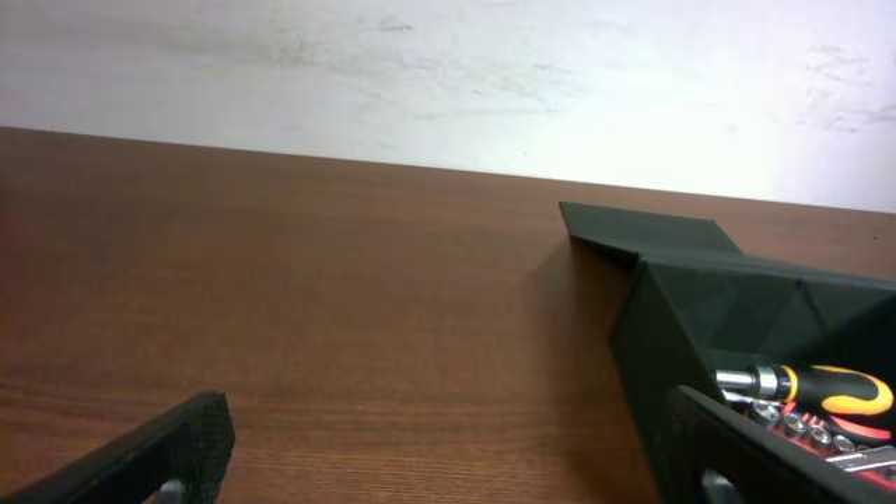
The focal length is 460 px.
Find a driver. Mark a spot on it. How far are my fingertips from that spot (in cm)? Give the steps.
Where the fingertips would meet: pixel (444, 413), depth ~ 9.5 cm
Driver: pixel (826, 385), depth ~ 29.7 cm
Forward = object depth - fingertip depth = 29.7 - 9.5 = 20.2 cm
Right of the fingertips ~ 25.1 cm
Down from the fingertips ~ 5.4 cm
Distance = sqrt(forward**2 + right**2 + down**2) = sqrt(20.2**2 + 25.1**2 + 5.4**2) = 32.7 cm
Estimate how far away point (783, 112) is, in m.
0.589
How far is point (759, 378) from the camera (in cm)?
30.2
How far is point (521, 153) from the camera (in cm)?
60.9
